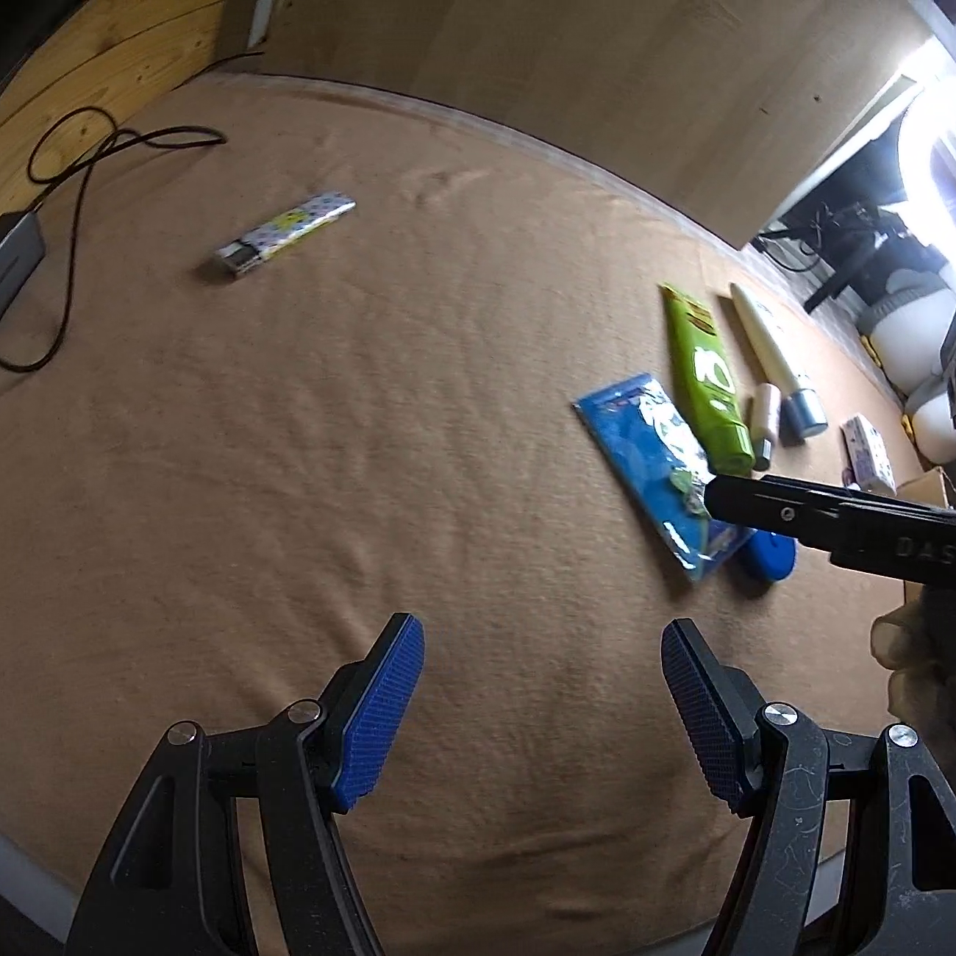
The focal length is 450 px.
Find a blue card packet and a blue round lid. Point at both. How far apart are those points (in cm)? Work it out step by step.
Blue card packet: at (651, 470), depth ≈ 23.1 cm
Blue round lid: at (765, 556), depth ≈ 23.5 cm
Offset across the image ≈ 8.6 cm
Depth offset = 23.5 - 23.1 = 0.4 cm
Straight-line distance = sqrt(offset across the image^2 + depth offset^2) = sqrt(8.6^2 + 0.4^2) = 8.6 cm
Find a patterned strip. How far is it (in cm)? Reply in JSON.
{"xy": [287, 231], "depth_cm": 17.8}
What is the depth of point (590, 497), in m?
0.212
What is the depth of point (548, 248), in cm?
26.9
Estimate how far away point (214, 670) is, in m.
0.119
